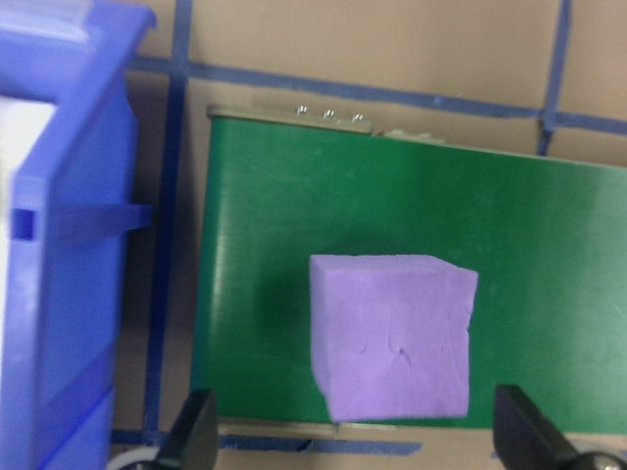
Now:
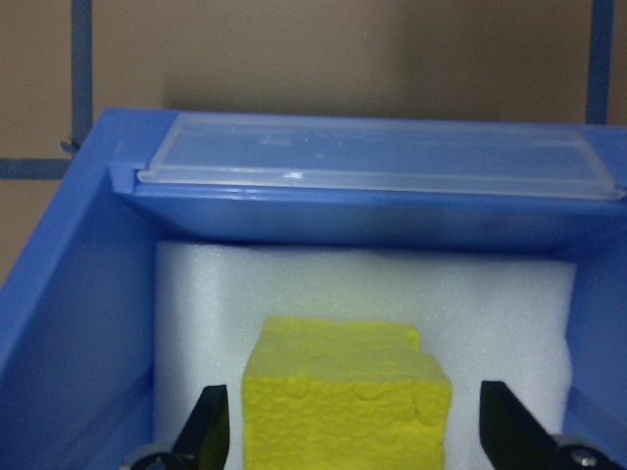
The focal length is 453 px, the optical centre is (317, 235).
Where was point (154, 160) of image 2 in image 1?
out of view
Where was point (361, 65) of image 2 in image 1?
out of view
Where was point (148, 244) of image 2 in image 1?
out of view
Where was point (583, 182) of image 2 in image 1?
[65, 29]
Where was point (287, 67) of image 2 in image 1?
out of view
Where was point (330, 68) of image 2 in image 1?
out of view
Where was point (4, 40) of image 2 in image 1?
out of view
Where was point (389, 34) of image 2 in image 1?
out of view
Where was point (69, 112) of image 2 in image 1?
out of view
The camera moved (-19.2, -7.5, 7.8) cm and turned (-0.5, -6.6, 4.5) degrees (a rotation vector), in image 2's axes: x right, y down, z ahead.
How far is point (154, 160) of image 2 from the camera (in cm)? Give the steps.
Match in image 1: out of view, so can't triangulate
Depth by eye ≈ 15.0 cm
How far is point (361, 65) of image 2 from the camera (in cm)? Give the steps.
Match in image 1: out of view, so can't triangulate
Depth by eye ≈ 21.0 cm
